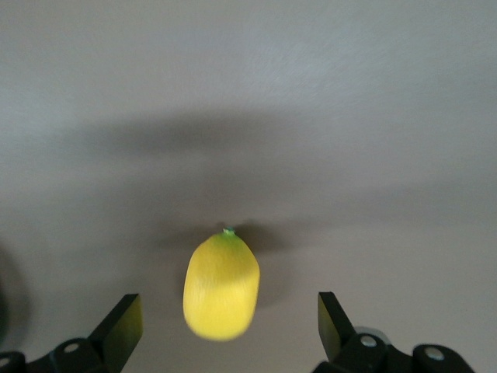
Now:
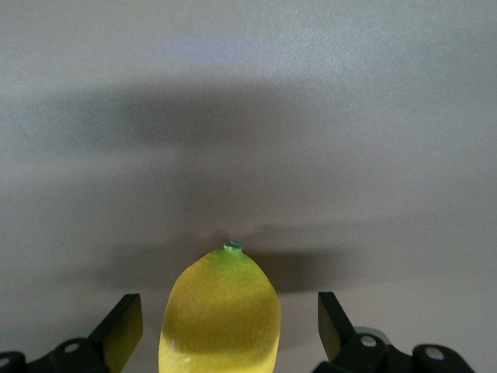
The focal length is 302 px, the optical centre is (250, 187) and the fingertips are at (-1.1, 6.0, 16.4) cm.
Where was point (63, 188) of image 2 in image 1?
[102, 189]
